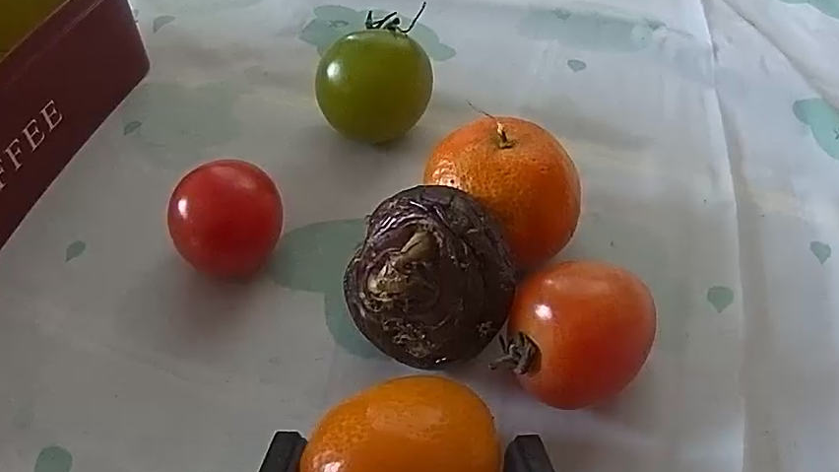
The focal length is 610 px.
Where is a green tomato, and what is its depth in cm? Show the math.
Location: (372, 87)
Edge pixels: (314, 84), (432, 72)
Size in pixels = sqrt((432 - 314)**2 + (84 - 72)**2) = 119 px
Actual size ~ 3.5 cm
Distance = focal length * actual size / size in pixels = 610 * 3.5 / 119 = 17.9 cm
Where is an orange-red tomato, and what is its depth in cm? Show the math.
Location: (581, 331)
Edge pixels: (555, 408), (603, 263)
Size in pixels = sqrt((603 - 555)**2 + (408 - 263)**2) = 153 px
Actual size ~ 3.2 cm
Distance = focal length * actual size / size in pixels = 610 * 3.2 / 153 = 12.8 cm
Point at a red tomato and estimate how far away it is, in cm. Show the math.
Location: (225, 218)
Edge pixels: (225, 160), (225, 282)
Size in pixels = 282 - 160 = 122 px
Actual size ~ 3.2 cm
Distance = focal length * actual size / size in pixels = 610 * 3.2 / 122 = 16.0 cm
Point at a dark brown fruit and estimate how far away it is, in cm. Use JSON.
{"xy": [428, 277], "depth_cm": 12.1}
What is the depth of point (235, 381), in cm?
14.4
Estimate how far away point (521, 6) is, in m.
0.239
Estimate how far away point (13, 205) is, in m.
0.178
